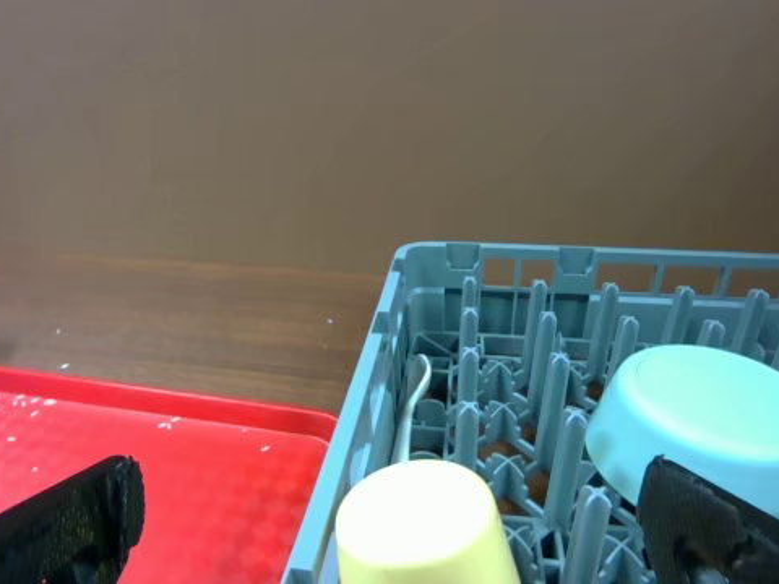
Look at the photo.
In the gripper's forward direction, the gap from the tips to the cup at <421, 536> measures 0.048 metres.
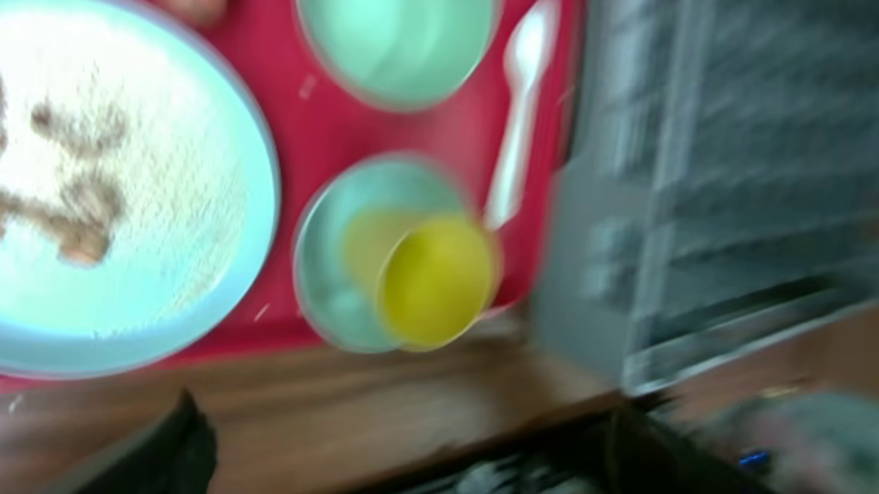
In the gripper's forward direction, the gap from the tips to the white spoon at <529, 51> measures 0.300 metres.
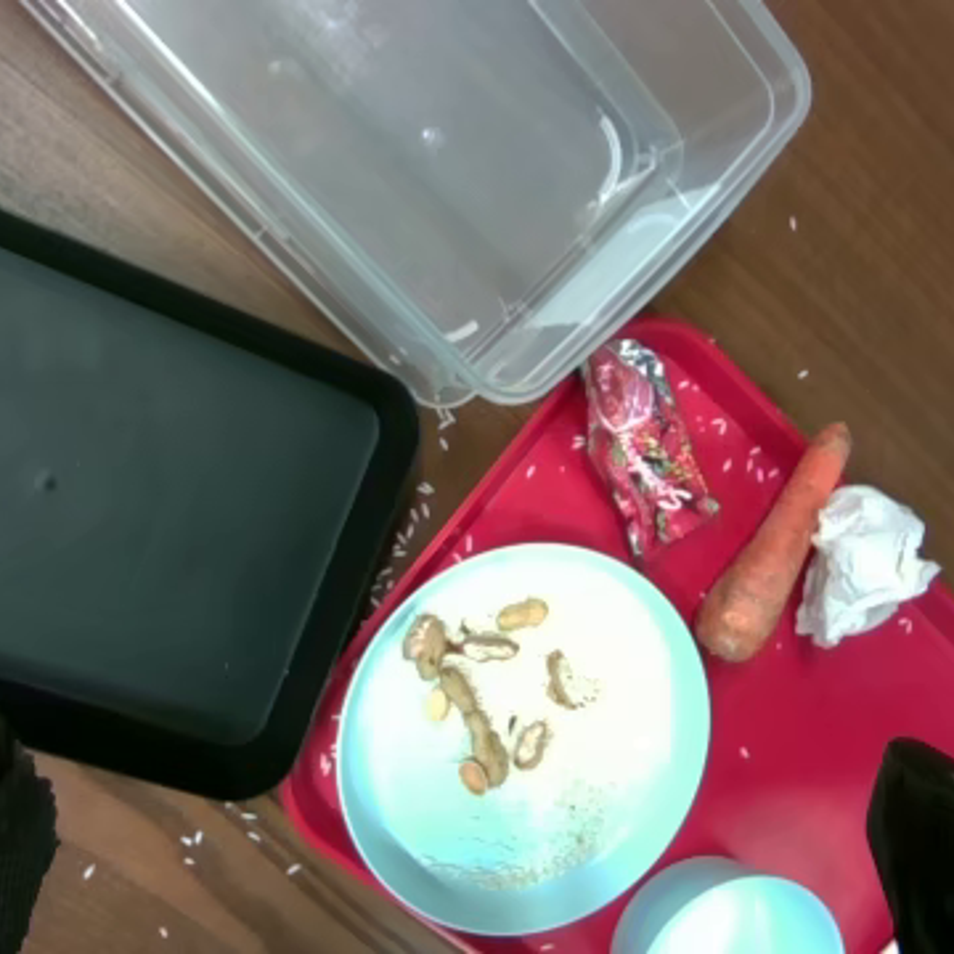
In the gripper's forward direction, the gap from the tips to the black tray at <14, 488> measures 0.241 metres.
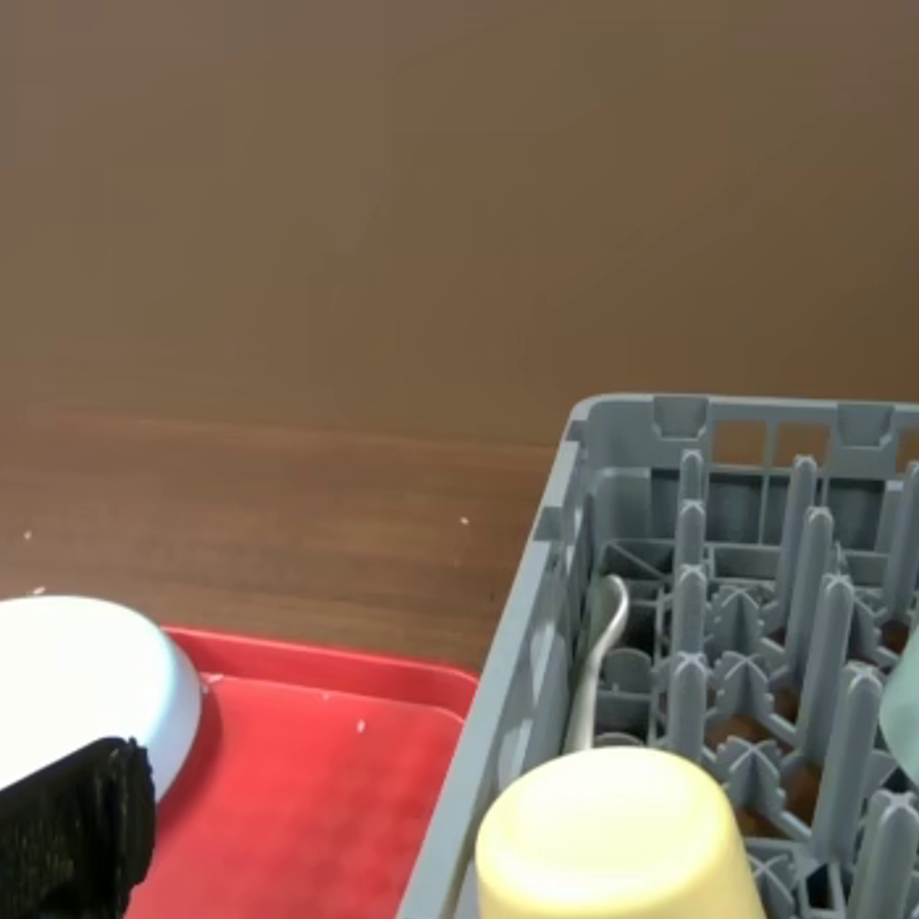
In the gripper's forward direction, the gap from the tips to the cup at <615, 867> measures 0.049 metres.
